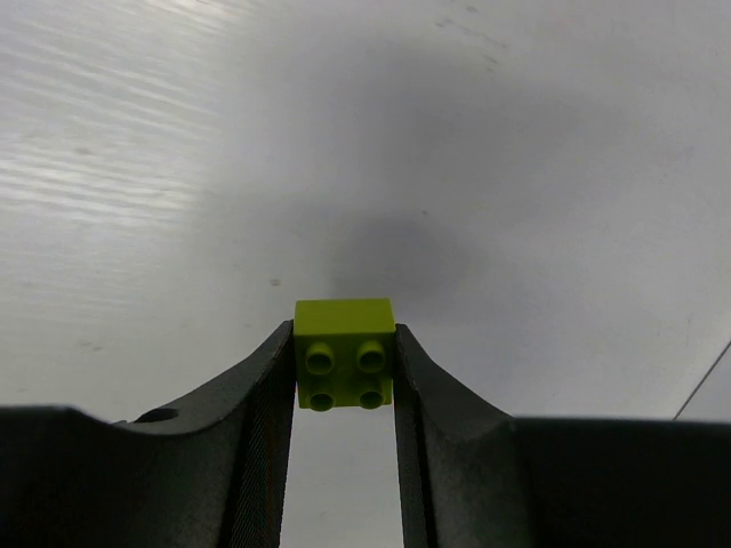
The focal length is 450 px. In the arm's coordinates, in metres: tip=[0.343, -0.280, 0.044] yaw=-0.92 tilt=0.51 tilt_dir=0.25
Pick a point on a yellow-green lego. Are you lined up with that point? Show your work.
Yellow-green lego: at (344, 337)
Spot straight below the gripper: (346, 329)
Gap right in the image ≈ -0.003 m
Gap up in the image ≈ 0.006 m
Image right, in the arm's axes = (cos(yaw), sin(yaw)) = (cos(-0.92), sin(-0.92)) = (0.606, -0.796)
Image up, in the arm's axes = (-sin(yaw), cos(yaw)) = (0.796, 0.606)
Move = gap right × image right + gap up × image up = -0.003 × (0.606, -0.796) + 0.006 × (0.796, 0.606) = (0.003, 0.006) m
Target = tip + move = (0.343, -0.280) + (0.003, 0.006) = (0.346, -0.274) m
Length of the move = √(0.003² + 0.006²) = 0.007 m
Lined up (within 0.02 m)? 0.007 < 0.02, so yes
